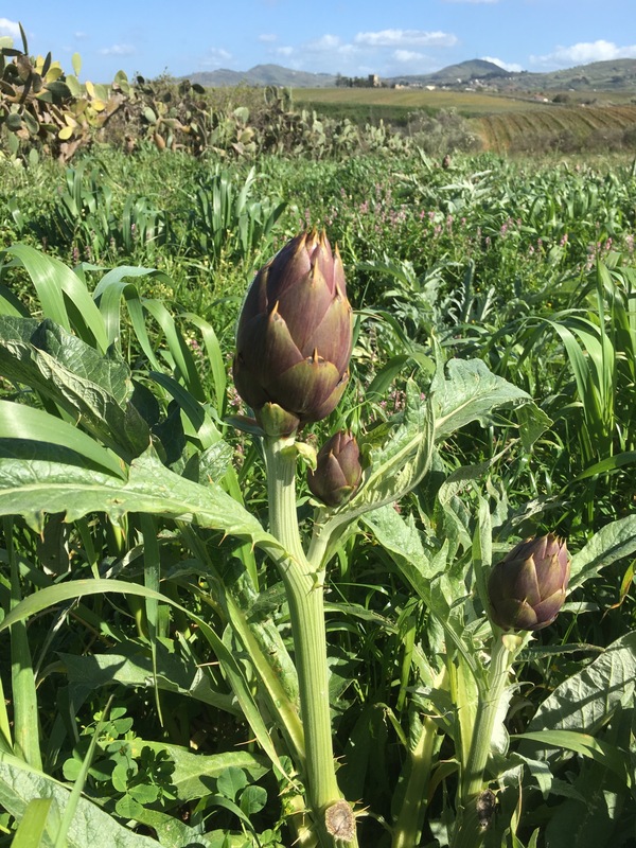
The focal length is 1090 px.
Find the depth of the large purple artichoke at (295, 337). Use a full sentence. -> The camera is separated from the large purple artichoke at (295, 337) by 66 cm.
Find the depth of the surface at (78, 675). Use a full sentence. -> The camera is separated from the surface at (78, 675) by 85 cm.
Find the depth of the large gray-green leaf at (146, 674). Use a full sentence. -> The camera is separated from the large gray-green leaf at (146, 674) by 86 cm.
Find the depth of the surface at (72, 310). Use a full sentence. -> The camera is separated from the surface at (72, 310) by 98 cm.
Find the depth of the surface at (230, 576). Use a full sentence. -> The camera is separated from the surface at (230, 576) by 79 cm.
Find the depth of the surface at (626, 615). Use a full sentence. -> The camera is separated from the surface at (626, 615) by 101 cm.
